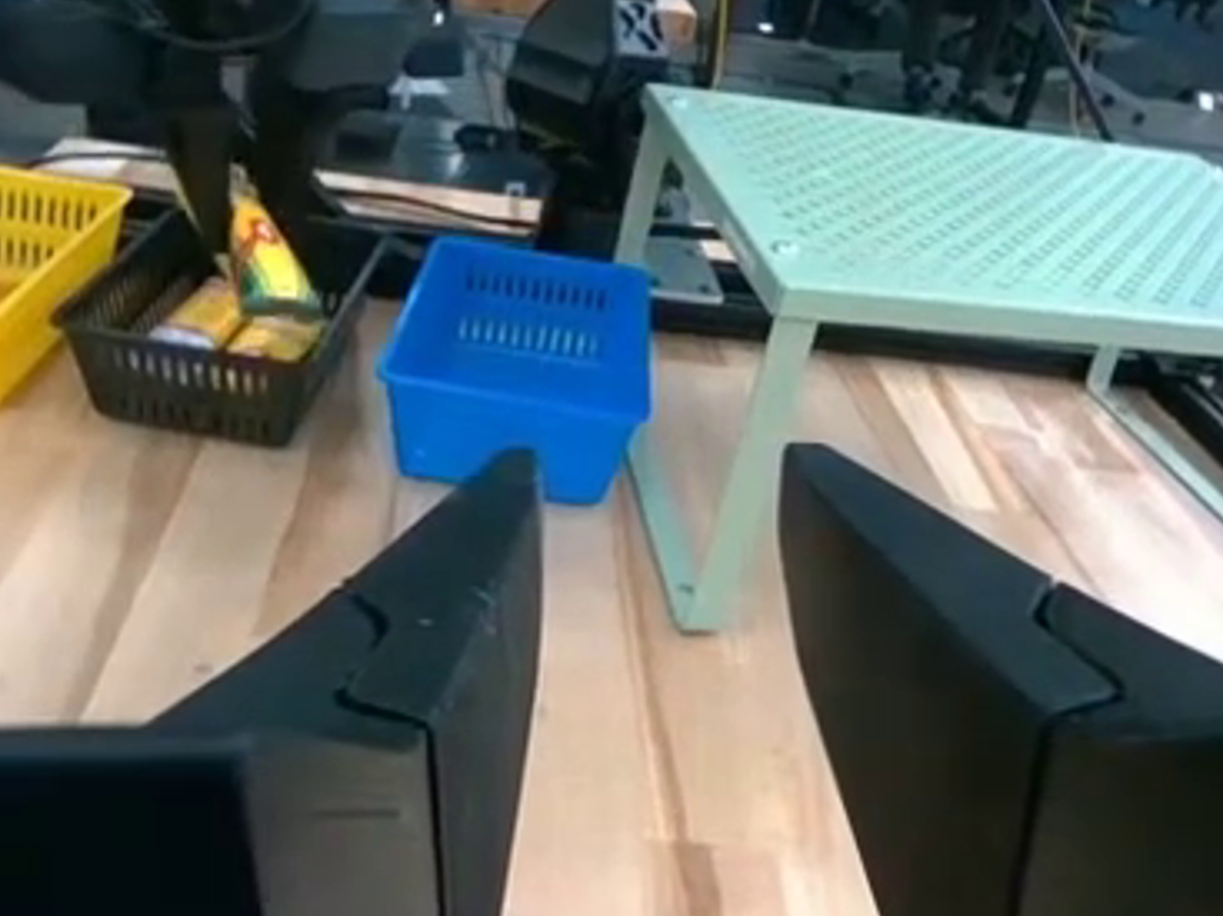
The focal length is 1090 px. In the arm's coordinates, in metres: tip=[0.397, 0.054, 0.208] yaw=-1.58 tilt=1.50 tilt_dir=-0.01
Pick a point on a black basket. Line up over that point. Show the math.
Black basket: at (168, 384)
Where the gripper would land: below the image
Error right in the image ≈ -0.169 m
Error up in the image ≈ 0.310 m
Image right, in the arm's axes = (cos(yaw), sin(yaw)) = (cos(-1.58), sin(-1.58)) = (-0.009, -1.000)
Image up, in the arm's axes = (-sin(yaw), cos(yaw)) = (1.000, -0.009)
Move = error right × image right + error up × image up = -0.169 × (-0.009, -1.000) + 0.310 × (1.000, -0.009) = (0.312, 0.166) m
Target = tip + move = (0.397, 0.054) + (0.312, 0.166) = (0.709, 0.220) m
Length of the move = √(0.312² + 0.166²) = 0.353 m
Lined up before moving (within 0.02 m)? 0.353 ≥ 0.02, so no
